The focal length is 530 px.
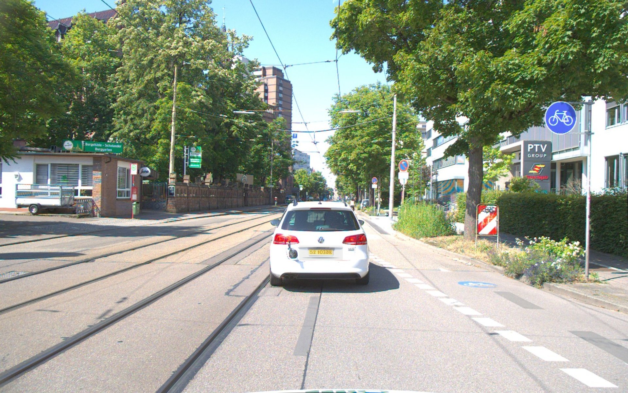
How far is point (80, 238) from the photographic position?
18326mm

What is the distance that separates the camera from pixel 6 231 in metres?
19.6

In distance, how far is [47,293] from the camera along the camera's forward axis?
8.28 m

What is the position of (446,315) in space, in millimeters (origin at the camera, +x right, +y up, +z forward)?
(1699, -1558, 7053)

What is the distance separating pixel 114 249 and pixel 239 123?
4903 cm

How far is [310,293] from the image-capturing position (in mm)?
8543

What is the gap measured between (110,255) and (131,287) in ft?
16.8

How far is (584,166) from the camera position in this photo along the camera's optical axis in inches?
1322

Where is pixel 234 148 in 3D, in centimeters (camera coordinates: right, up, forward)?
(-1060, 530, 6577)

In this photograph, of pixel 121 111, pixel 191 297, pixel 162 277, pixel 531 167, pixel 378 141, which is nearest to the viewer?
pixel 191 297

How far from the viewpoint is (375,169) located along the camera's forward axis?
49990 millimetres

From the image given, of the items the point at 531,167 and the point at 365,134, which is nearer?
the point at 531,167

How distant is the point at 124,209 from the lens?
33299 mm

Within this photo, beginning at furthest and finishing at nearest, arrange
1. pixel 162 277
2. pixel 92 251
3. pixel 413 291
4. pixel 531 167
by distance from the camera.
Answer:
pixel 531 167
pixel 92 251
pixel 162 277
pixel 413 291

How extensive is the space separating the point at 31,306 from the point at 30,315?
0.64 m

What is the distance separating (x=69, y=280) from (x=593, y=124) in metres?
31.8

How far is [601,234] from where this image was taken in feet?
49.9

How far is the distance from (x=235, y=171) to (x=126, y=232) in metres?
52.7

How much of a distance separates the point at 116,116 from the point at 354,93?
1082 inches

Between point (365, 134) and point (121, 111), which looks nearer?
point (365, 134)

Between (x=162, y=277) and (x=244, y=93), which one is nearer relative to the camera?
(x=162, y=277)

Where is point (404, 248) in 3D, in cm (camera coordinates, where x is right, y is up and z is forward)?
(277, -171, 1709)

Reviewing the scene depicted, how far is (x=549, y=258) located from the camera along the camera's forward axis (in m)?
11.2
